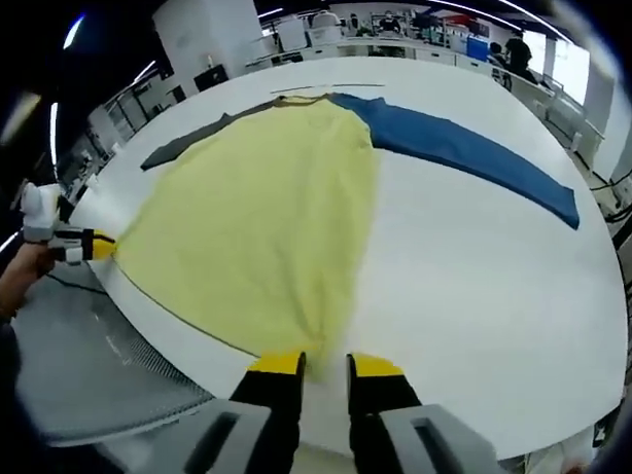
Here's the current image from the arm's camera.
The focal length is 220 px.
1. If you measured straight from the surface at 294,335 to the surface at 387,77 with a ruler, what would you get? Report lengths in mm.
614 millimeters
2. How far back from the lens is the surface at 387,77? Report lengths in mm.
440 millimeters
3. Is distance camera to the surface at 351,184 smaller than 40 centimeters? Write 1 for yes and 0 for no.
1
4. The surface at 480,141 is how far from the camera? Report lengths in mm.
217 millimeters
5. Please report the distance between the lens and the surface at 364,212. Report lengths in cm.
17.5 centimeters
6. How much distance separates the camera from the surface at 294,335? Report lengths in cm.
12.9 centimeters
